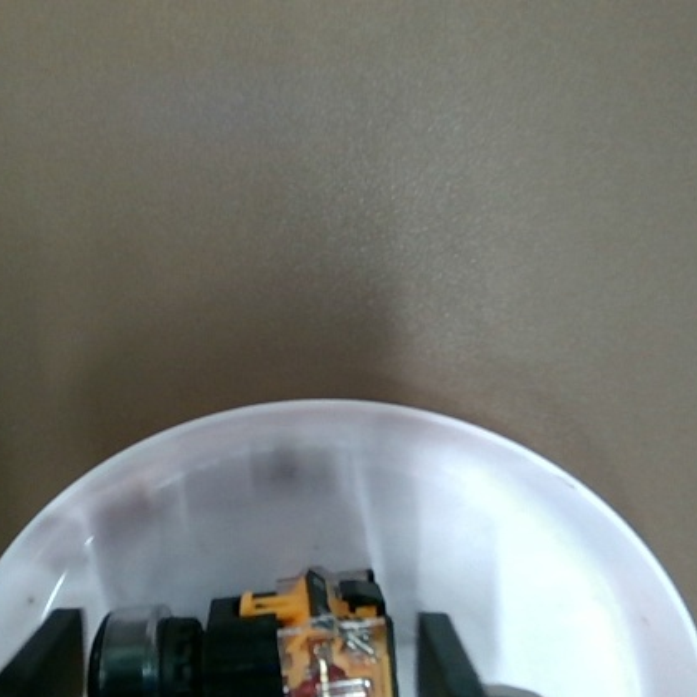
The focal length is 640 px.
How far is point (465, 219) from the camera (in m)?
0.153
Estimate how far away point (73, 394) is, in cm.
16.0
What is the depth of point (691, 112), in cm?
14.9
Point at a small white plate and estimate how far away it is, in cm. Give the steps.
Location: (473, 530)
Opposite edges: (32, 522), (690, 620)
Size in pixels = sqrt((690 - 32)**2 + (620 - 522)**2) = 665 px
Real size ~ 15.6 cm
Depth = focal length * real size / size in pixels = 640 * 15.6 / 665 = 15.0 cm
